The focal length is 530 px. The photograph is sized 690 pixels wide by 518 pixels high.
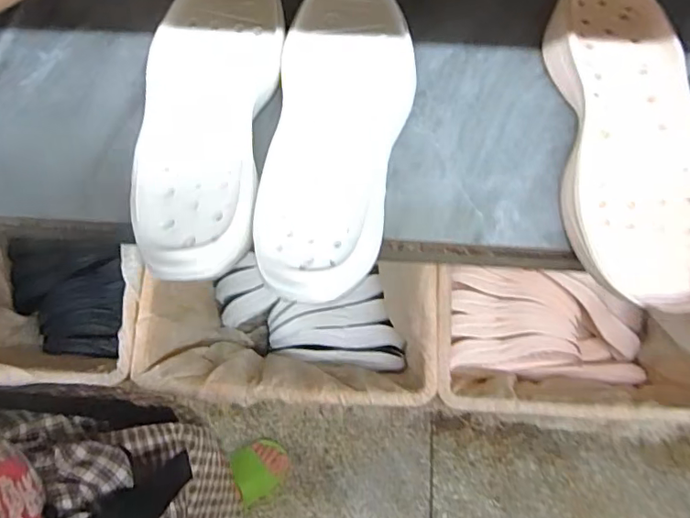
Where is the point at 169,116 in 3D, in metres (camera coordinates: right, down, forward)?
(-0.138, -0.112, 0.404)

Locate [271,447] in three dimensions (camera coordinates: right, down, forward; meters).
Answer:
(-0.171, 0.437, 1.243)

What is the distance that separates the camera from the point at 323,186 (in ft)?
1.258

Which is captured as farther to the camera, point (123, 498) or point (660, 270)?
point (123, 498)

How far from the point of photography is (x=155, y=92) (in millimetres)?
412

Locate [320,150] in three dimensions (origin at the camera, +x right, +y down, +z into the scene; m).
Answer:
(-0.019, -0.083, 0.399)

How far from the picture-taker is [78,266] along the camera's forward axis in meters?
1.132

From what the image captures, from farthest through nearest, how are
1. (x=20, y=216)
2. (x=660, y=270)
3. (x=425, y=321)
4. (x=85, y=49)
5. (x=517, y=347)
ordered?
(x=517, y=347) > (x=425, y=321) > (x=85, y=49) > (x=20, y=216) > (x=660, y=270)

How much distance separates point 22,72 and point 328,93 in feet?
0.904

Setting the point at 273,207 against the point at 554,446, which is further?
the point at 554,446

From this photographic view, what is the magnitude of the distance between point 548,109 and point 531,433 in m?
1.036

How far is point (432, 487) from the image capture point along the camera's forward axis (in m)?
1.225

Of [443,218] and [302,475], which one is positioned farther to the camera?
[302,475]

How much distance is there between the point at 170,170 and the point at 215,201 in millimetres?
45

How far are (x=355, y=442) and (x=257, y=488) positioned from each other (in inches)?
9.56

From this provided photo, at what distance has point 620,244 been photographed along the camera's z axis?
0.369 meters

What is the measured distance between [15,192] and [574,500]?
4.166 feet

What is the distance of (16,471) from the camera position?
0.266 m

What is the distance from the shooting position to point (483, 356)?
985 mm

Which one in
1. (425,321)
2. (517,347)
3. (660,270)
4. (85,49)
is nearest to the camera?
(660,270)

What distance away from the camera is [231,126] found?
40.5 centimetres

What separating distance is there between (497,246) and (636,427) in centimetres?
63.0

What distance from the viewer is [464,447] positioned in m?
1.248
